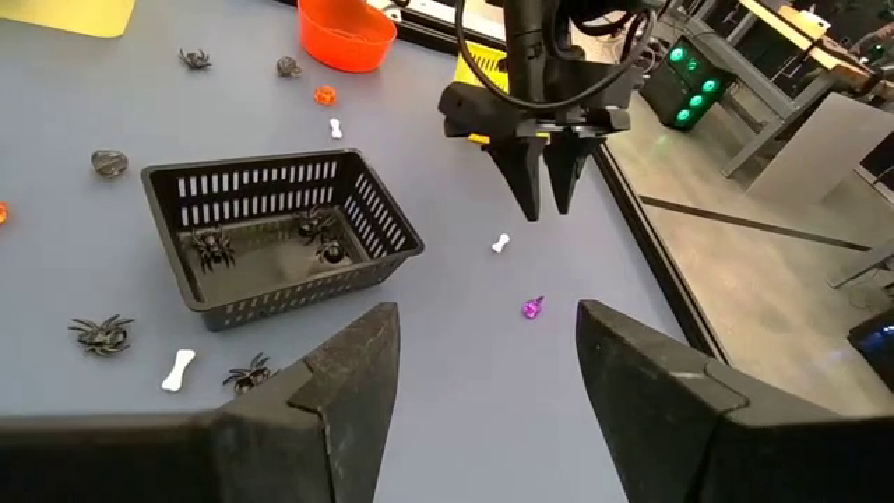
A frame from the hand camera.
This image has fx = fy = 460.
width check, the black basket vs 20 centimetres: is it wider
No.
Which of the two, the black basket or the bone, is further from the camera?
The bone.
Need the black basket's length. No need to be exact.
15 centimetres.
What is the distance between the black basket @ (280, 229) and the bone @ (499, 245), measured point to point? No need to be exact.
20 centimetres.
